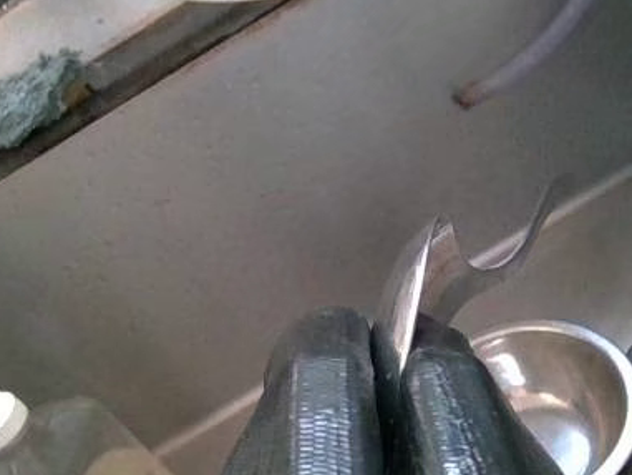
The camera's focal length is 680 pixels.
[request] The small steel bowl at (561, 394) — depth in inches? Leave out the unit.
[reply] 13.1
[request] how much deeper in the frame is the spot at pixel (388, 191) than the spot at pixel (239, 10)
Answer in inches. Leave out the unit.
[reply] 2.5
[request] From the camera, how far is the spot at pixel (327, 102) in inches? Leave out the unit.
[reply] 14.6
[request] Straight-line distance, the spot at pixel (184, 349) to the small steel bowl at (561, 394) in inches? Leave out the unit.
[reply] 8.8
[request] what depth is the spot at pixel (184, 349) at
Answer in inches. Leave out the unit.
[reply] 16.1
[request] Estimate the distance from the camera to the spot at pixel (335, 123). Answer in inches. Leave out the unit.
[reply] 14.9
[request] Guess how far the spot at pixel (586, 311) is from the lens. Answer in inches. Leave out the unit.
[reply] 15.1
